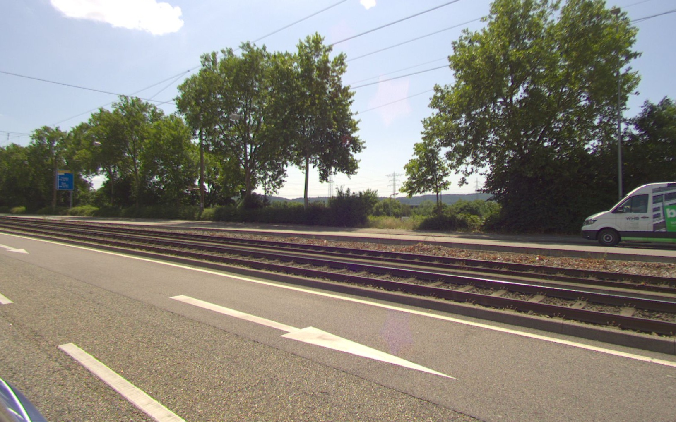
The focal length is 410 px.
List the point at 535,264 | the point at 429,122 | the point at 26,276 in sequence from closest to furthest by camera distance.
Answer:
the point at 26,276 → the point at 535,264 → the point at 429,122

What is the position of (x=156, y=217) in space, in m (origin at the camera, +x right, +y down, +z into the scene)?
(-23.02, 0.77, 53.04)

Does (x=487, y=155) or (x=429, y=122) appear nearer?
(x=487, y=155)

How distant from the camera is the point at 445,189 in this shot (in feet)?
97.6

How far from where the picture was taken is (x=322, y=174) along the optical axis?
4114 cm

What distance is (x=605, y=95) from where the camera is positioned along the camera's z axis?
2268 centimetres

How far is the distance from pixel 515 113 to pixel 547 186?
4.62 meters

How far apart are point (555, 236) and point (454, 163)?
25.3 ft

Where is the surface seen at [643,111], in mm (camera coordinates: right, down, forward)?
(16391, -5179, 21688)

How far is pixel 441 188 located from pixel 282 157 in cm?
1746

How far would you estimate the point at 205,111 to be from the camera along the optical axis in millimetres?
38281

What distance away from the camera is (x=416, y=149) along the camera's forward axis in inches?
1139

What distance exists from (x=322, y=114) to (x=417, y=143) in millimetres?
8787

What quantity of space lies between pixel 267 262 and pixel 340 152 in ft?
78.5

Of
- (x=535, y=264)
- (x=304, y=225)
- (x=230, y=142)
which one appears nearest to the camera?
(x=535, y=264)

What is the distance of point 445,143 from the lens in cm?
2905

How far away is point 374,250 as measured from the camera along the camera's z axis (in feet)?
48.7

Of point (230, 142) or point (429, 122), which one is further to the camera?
point (230, 142)

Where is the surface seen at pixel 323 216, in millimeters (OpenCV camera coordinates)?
(-1241, 435, 35373)

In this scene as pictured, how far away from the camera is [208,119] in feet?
138

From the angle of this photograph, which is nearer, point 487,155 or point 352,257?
point 352,257

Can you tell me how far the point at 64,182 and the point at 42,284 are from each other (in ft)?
259

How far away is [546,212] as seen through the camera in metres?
24.0
